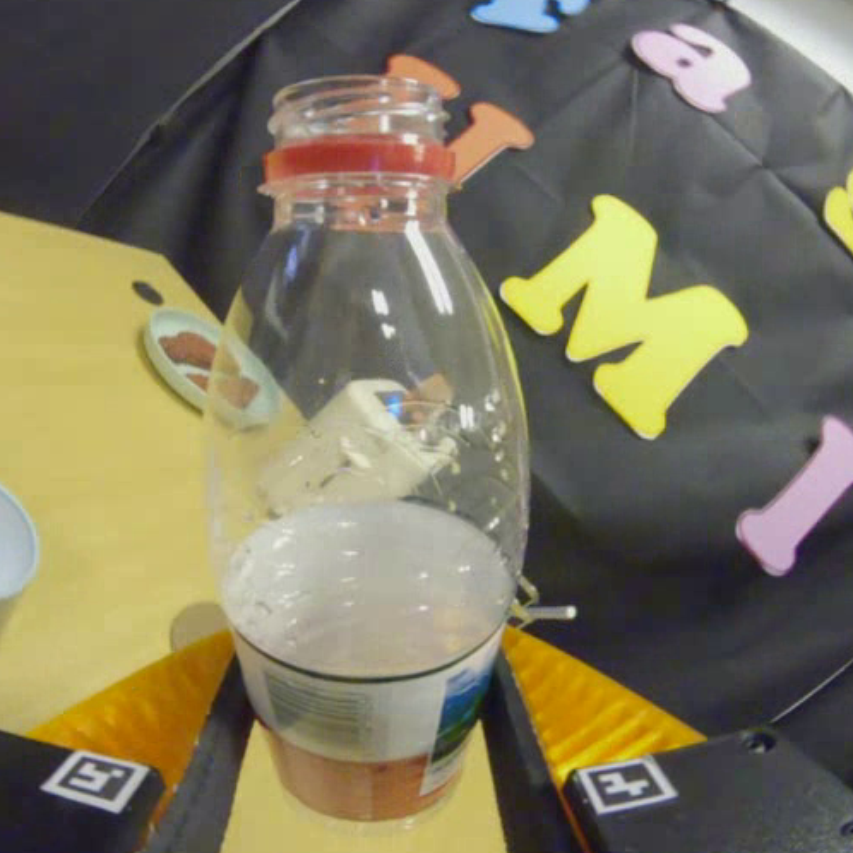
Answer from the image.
Compared to 10 cm, is the bottle seen at x=362, y=384 wider? Return a boolean. false
